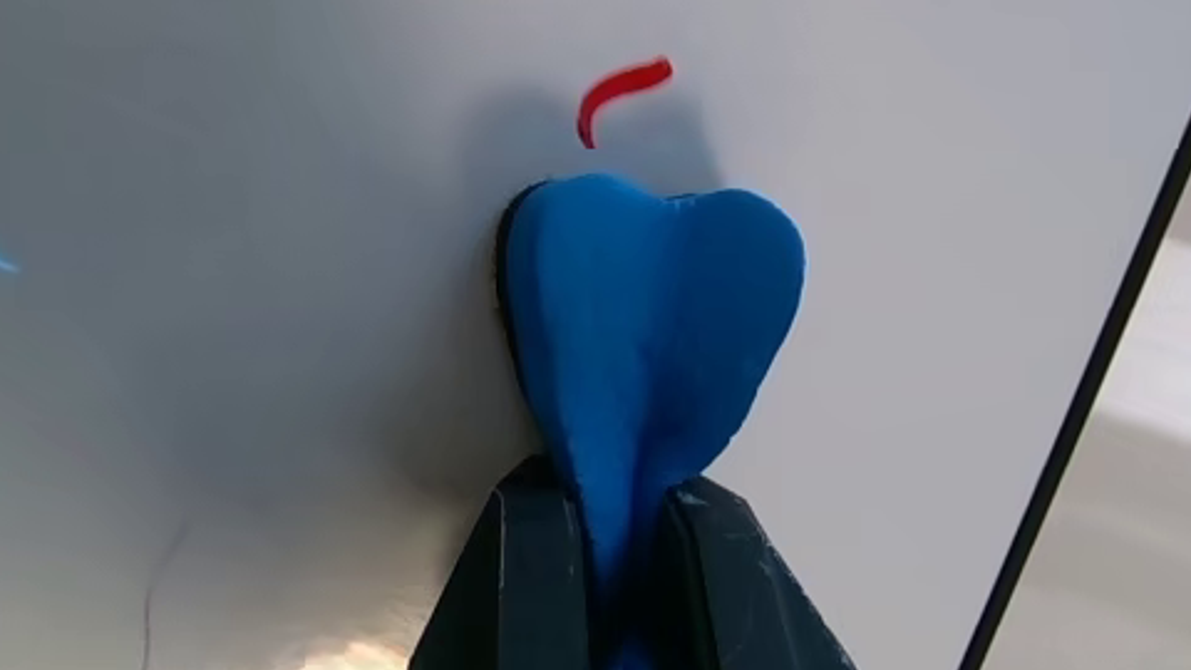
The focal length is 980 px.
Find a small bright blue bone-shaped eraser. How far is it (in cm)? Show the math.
Pixel: (651, 303)
Edges: (531, 408), (777, 352)
Size in pixels = √((777 - 531)² + (408 - 352)²) = 252 px
True size ≈ 3.1 cm
Distance from the camera = focal length × true size / size in pixels = 980 × 3.1 / 252 = 12.1 cm
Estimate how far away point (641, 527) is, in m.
0.12
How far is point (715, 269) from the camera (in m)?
0.12
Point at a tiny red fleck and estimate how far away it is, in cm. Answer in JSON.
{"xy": [628, 80], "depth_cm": 13.2}
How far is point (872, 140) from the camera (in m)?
0.15
